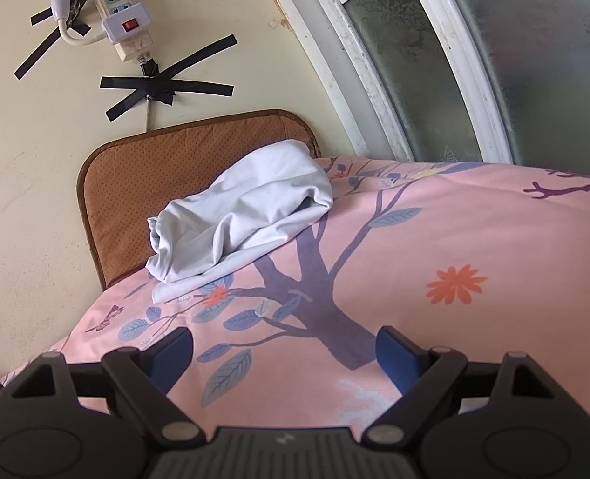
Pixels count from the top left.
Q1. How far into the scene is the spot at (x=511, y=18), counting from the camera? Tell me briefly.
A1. 24.1 centimeters from the camera.

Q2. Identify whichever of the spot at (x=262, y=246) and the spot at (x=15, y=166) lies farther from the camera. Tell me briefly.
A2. The spot at (x=15, y=166) is deeper.

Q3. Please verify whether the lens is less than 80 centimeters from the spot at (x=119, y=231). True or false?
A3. true

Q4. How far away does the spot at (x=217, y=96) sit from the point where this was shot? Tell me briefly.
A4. Around 51.0 centimeters.

